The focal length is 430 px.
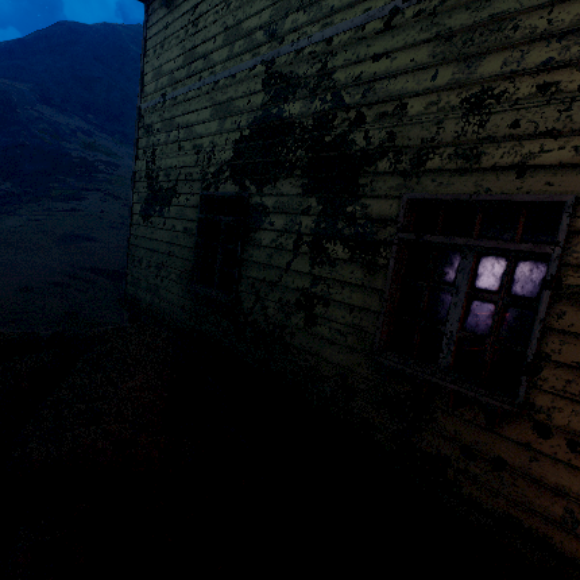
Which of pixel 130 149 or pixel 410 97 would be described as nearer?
pixel 410 97

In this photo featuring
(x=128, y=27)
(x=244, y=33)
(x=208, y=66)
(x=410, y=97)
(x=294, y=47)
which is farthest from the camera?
(x=128, y=27)

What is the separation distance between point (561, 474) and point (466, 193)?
215 cm

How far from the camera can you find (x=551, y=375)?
9.18 ft

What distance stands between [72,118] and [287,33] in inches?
1411

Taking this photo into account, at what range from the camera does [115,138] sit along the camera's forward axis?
36079mm

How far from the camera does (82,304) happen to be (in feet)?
43.0

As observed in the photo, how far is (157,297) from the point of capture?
8.29 m

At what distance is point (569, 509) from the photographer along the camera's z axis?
262cm

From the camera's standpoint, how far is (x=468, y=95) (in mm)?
3494

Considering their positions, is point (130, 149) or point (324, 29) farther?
point (130, 149)

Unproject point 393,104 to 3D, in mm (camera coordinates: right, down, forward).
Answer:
(963, -1681, 4101)

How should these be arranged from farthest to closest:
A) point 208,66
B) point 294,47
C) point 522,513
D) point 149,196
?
point 149,196
point 208,66
point 294,47
point 522,513

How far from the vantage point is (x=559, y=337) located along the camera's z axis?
9.14 feet

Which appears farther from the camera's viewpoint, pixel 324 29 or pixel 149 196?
pixel 149 196

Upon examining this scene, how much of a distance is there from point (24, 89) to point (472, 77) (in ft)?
129

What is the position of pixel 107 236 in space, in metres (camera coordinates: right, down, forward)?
(-7.36, -2.06, 18.30)

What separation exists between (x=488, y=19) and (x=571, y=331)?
7.94 ft

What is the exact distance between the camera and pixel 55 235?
17.4 metres

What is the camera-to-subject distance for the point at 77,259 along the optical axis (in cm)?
1549

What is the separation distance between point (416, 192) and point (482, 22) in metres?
1.30

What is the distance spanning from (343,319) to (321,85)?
101 inches

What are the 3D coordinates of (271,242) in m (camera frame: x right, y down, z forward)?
(-0.21, -0.57, 5.47)
